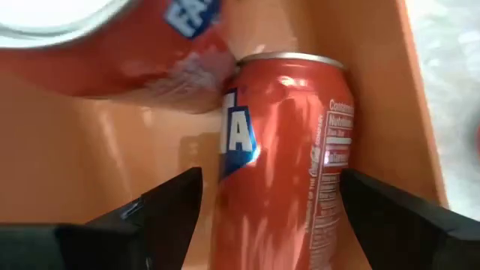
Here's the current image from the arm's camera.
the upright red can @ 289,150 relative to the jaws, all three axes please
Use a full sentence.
I can touch the upright red can @ 289,150 with my fingertips by moving 0.007 m to the right, 0.020 m up and 0.013 m back.
